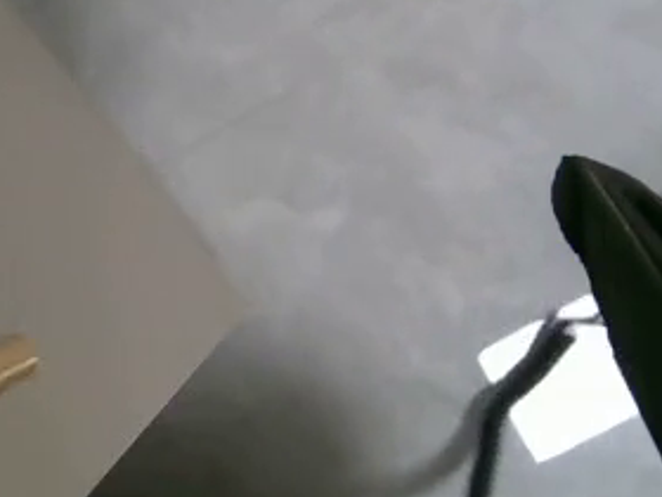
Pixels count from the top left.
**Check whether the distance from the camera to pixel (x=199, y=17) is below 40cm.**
no

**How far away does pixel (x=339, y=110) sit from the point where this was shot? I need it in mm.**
762mm, roughly.

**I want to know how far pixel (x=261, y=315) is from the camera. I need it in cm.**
Close to 77.8cm.

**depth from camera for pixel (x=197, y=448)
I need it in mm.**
782mm.

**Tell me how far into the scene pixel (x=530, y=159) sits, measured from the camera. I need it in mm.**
The depth is 761mm.

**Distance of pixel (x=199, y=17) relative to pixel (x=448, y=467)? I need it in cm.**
Estimated: 50.0cm.

